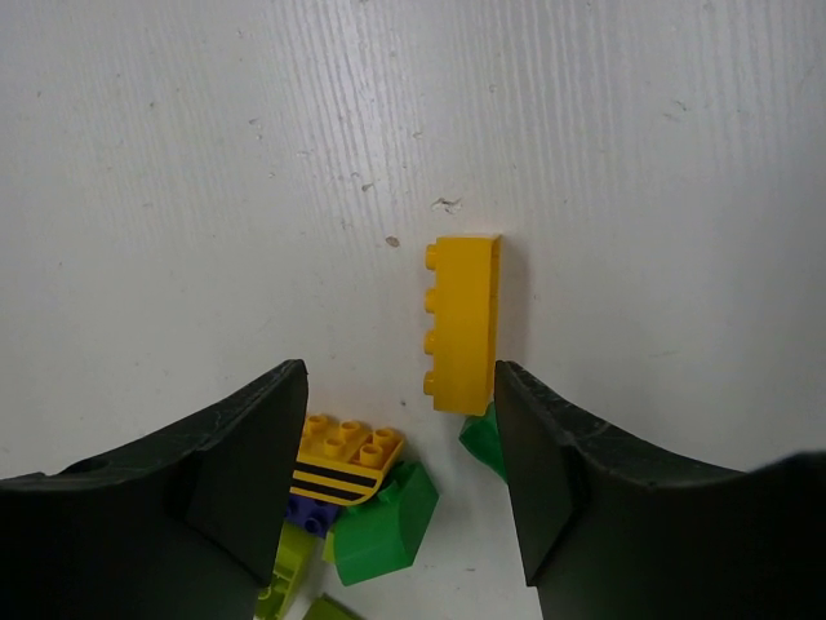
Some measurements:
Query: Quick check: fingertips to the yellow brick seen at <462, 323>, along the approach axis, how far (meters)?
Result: ~0.028 meters
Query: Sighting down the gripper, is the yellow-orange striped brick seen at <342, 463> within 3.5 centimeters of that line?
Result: no
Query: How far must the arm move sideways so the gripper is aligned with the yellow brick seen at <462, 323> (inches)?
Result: 0.9 inches to the right
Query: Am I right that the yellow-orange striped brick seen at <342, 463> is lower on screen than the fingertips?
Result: yes
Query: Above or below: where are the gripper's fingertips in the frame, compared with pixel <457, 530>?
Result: above
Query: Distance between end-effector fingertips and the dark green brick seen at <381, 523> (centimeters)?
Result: ~7.9 centimeters
